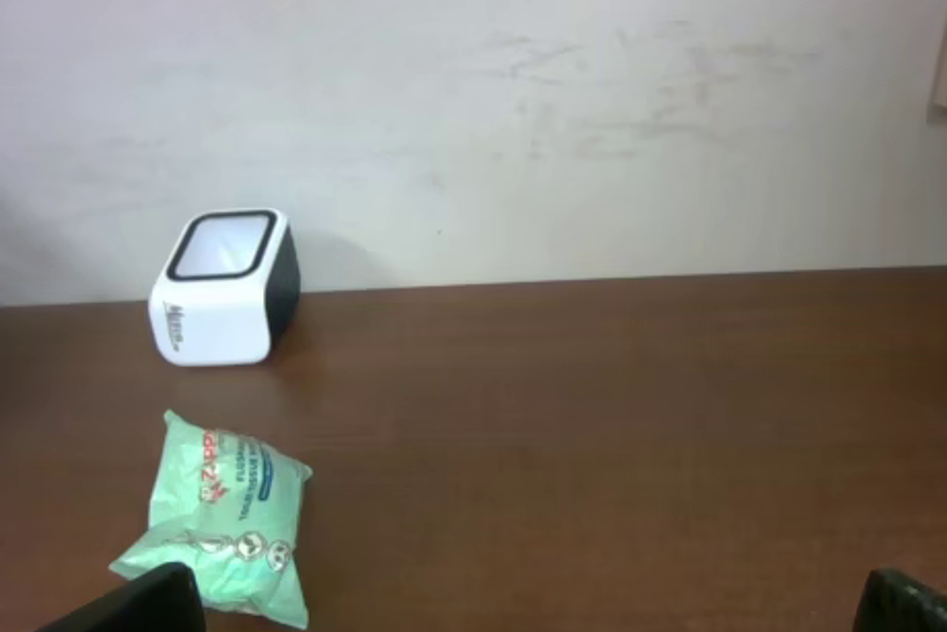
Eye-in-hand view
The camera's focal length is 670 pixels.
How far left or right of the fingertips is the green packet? About 5.4 inches left.
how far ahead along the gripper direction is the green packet 7.0 inches.
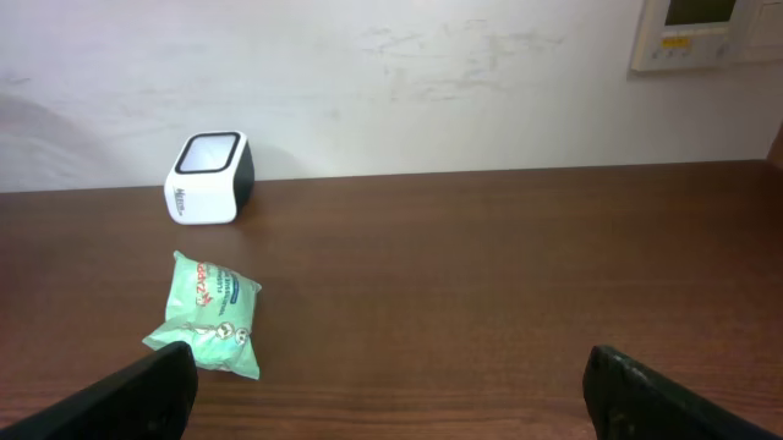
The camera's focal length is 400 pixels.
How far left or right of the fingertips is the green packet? About 5.4 inches left.
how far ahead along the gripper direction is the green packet 6.9 inches.
